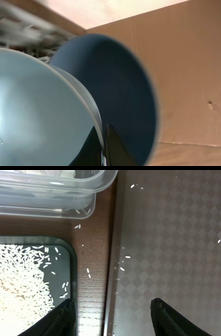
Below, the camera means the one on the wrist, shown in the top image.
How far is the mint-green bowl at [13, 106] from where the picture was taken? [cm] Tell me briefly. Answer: The mint-green bowl at [13, 106] appears at a camera distance of 13.0 cm.
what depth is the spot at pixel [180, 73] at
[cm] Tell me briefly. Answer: The depth of the spot at pixel [180, 73] is 44.7 cm.
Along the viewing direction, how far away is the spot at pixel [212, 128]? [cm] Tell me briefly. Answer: The estimated depth of the spot at pixel [212, 128] from the camera is 42.0 cm.
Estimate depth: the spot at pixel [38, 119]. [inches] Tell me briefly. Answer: Looking through the camera, the spot at pixel [38, 119] is about 5.2 in away.
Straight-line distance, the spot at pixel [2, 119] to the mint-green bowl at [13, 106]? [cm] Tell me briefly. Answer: Straight-line distance, the spot at pixel [2, 119] to the mint-green bowl at [13, 106]: 1.7 cm.
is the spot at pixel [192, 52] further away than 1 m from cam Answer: No.
